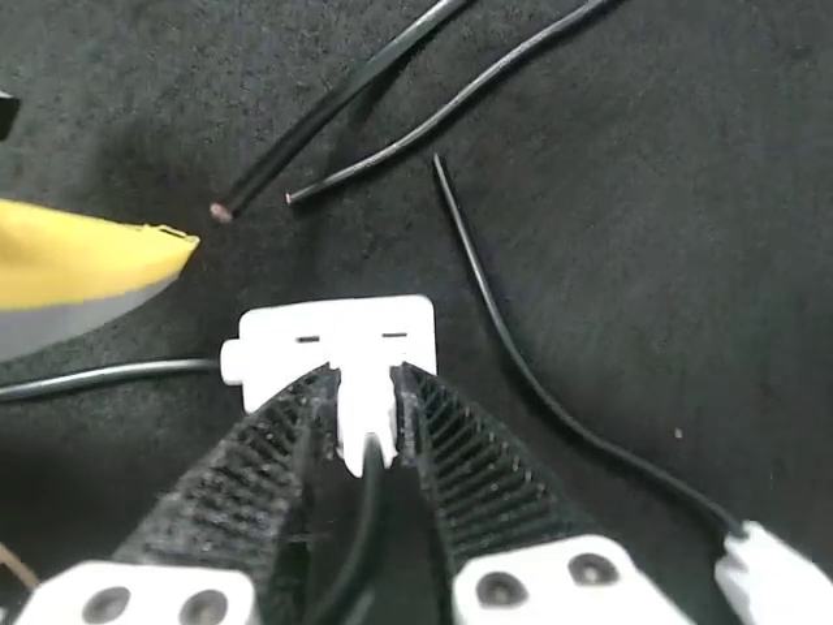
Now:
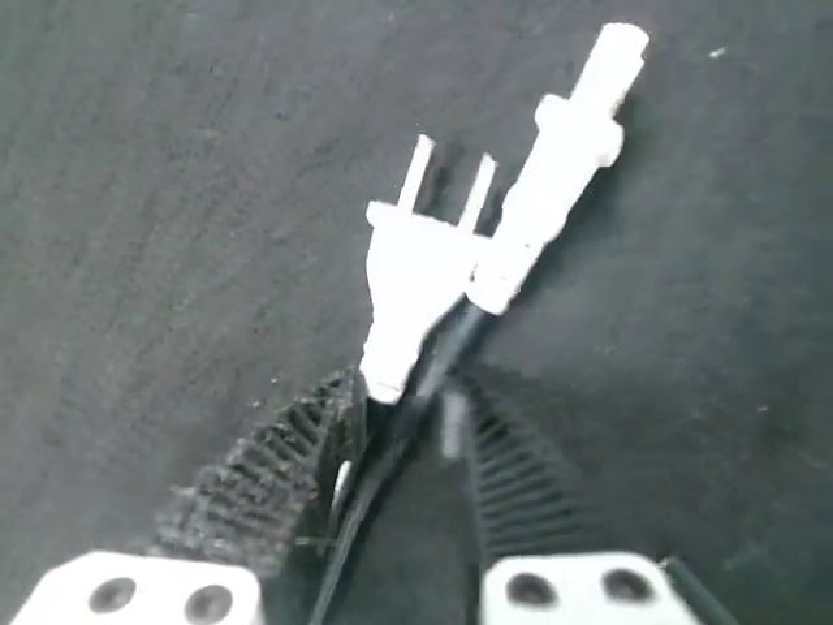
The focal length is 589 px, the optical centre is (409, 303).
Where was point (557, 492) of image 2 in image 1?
on the gripper
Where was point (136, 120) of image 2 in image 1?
out of view
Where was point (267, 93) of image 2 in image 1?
out of view
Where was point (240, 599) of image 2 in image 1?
on the gripper
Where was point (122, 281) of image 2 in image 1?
out of view
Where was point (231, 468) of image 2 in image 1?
on the gripper
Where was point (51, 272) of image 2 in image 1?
out of view
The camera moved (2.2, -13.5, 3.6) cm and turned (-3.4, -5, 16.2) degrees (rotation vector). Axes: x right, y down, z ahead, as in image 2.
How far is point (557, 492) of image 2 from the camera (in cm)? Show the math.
Same point in image 1: it moves with the camera, so can't triangulate
Estimated depth ≈ 9.3 cm
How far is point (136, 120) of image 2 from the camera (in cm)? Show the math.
Same point in image 1: out of view, so can't triangulate
Estimated depth ≈ 12.2 cm
